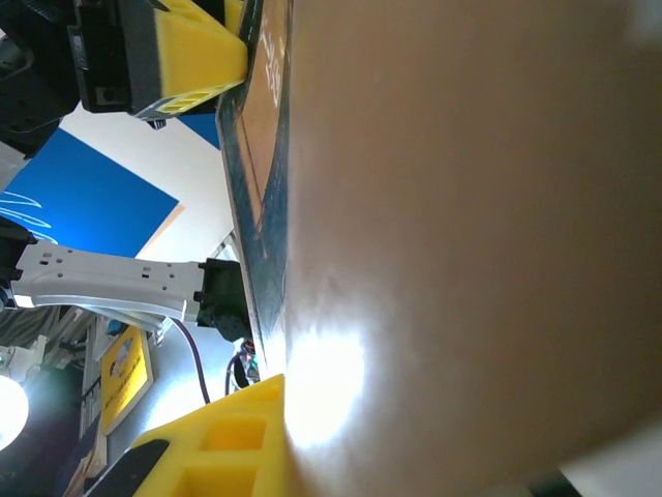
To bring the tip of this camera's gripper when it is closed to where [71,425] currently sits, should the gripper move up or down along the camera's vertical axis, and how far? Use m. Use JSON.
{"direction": "down", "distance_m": 0.366}

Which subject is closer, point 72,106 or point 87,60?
point 87,60

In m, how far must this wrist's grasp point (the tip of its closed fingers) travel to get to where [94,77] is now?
0.20

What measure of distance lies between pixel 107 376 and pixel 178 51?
0.90 metres

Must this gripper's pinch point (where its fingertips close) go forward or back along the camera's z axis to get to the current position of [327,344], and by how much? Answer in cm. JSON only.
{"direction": "back", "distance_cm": 2.6}

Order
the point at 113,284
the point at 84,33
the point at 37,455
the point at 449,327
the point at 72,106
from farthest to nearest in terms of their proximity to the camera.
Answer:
the point at 37,455
the point at 113,284
the point at 72,106
the point at 84,33
the point at 449,327

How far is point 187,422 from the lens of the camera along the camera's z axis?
69 mm

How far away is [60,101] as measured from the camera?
0.27m

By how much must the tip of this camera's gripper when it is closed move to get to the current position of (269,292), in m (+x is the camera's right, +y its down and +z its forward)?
(-0.022, -0.019, 0.046)

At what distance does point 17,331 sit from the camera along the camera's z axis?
55.76 inches

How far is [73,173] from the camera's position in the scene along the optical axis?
0.67m

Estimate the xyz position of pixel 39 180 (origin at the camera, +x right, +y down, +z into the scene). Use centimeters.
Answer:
(-47.2, -11.1, 65.6)

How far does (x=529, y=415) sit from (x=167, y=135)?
748 millimetres

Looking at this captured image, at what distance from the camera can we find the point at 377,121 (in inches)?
2.52

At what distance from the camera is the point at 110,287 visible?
457 millimetres

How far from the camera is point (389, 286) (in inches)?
2.38

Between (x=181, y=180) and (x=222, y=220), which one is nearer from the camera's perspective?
(x=181, y=180)

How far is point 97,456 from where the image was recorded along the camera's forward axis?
0.74m

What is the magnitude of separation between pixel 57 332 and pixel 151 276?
3.764 feet

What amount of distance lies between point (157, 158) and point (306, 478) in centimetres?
74.6

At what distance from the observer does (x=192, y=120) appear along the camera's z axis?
2.301 feet

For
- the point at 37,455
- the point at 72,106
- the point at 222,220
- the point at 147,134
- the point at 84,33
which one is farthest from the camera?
the point at 37,455

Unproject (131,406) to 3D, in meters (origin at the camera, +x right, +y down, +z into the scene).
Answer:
(-0.369, 0.295, 0.754)

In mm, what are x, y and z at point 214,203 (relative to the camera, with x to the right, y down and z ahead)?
(-225, -89, 800)

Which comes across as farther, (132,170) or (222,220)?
(222,220)

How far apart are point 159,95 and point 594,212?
176mm

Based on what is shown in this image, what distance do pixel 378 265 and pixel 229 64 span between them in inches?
5.67
